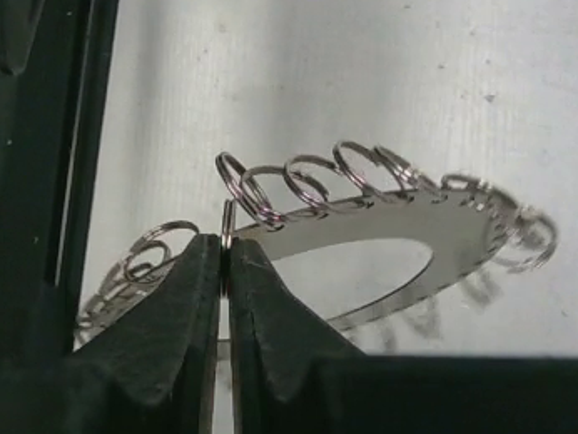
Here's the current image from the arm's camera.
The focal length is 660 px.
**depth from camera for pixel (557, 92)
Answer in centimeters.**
~36.0 cm

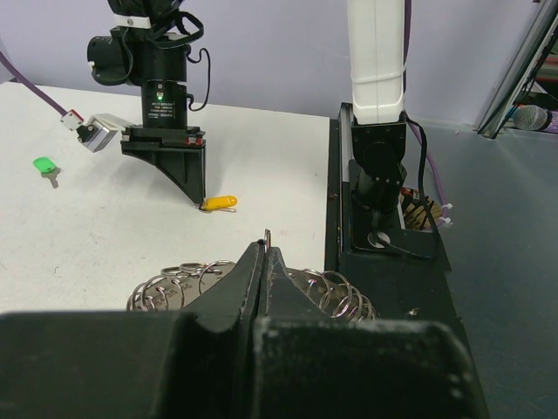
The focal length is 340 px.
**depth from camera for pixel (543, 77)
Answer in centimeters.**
~98.8 cm

